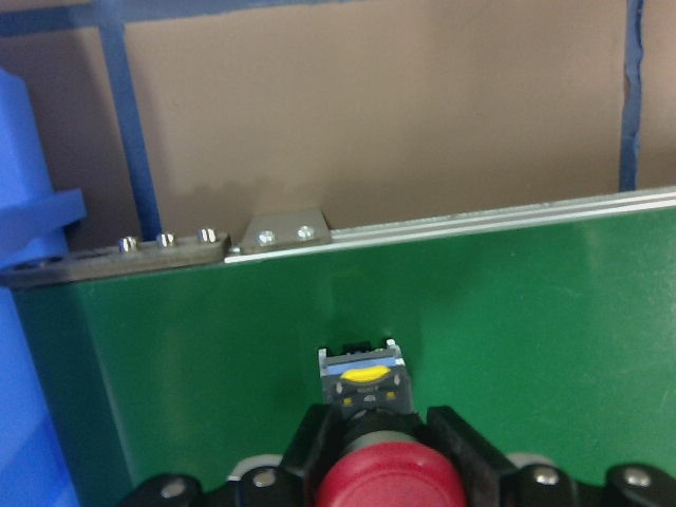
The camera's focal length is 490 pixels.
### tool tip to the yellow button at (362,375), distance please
20 millimetres

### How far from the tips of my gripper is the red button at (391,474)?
48 millimetres

